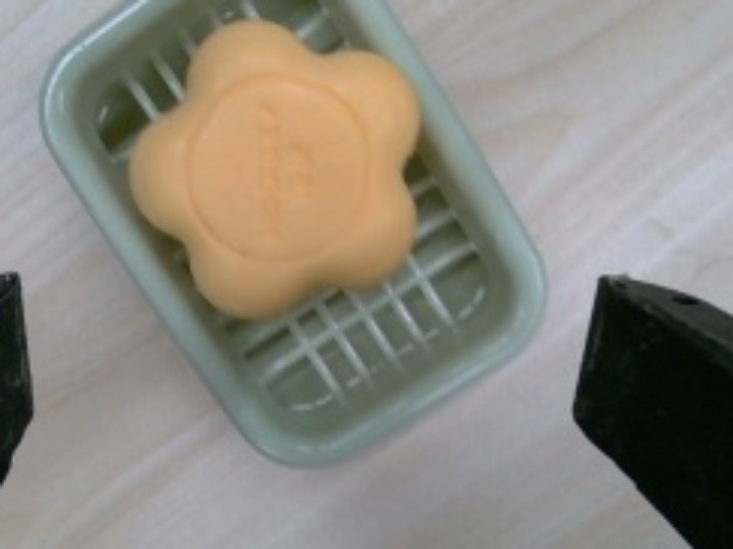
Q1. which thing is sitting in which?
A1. the orange flower-shaped soap is sitting in the green dish, on its ridged rack.

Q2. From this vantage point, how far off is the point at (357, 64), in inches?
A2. 5.6in

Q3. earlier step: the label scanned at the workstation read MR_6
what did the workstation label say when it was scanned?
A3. it said MR_6

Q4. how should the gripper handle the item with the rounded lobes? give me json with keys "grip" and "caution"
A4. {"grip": "close gently on opposite sides and lift straight up", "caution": "it may be slippery and could dent if squeezed hard"}

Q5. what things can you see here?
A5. there's an orange flower-shaped soap, a pale green soap dish and a light wood-grain surface, with black gripper fingers at the edges.

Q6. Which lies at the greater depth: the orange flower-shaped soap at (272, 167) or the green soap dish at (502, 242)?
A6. the green soap dish

